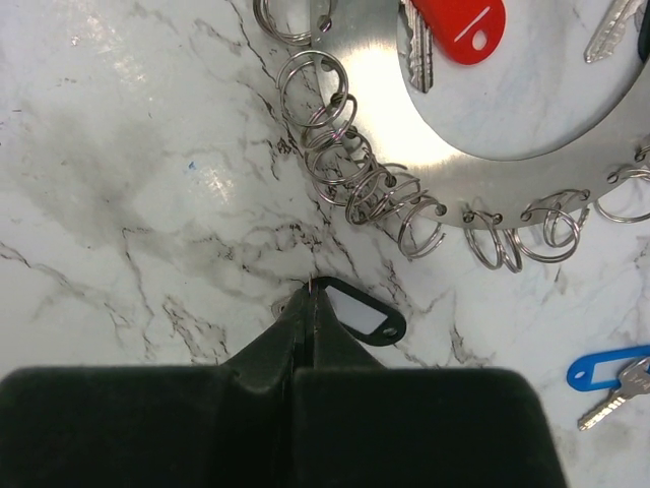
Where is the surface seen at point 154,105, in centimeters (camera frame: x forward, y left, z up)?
(13.0, 5.7, 4.6)

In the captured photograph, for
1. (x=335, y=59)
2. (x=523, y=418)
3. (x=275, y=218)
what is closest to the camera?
(x=523, y=418)

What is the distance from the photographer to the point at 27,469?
0.030 metres

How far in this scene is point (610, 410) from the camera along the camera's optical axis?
20.2 centimetres

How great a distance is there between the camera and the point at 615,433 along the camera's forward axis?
0.696 feet

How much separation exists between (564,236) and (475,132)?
0.197 ft

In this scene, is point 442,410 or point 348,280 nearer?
point 442,410

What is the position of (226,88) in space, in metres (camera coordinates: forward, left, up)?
(0.130, 0.033, 0.051)

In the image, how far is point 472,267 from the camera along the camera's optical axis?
0.537ft

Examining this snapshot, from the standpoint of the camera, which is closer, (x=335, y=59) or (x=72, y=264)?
(x=335, y=59)

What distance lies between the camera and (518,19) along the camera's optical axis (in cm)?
12.8

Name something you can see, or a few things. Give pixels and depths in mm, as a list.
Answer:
- red-headed key (457,18): 122 mm
- black-headed key (363,313): 167 mm
- blue-headed key (606,370): 192 mm
- bare metal key (614,25): 130 mm

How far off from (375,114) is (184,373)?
0.117 meters

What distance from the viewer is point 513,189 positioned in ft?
0.487

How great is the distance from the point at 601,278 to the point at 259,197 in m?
0.149

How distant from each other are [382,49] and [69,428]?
128 millimetres

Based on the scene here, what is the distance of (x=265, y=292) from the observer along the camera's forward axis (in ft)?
0.528

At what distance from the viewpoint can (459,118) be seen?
139 mm
